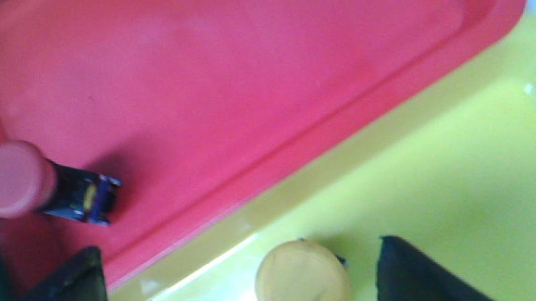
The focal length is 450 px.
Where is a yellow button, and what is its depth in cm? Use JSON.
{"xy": [302, 281], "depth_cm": 18.3}
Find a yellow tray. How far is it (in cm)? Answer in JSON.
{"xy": [440, 174], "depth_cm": 24.9}
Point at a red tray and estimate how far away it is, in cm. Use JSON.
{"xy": [189, 70], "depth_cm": 30.1}
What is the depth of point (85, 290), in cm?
9.9
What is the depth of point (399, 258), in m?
0.10
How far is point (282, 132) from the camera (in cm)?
27.5
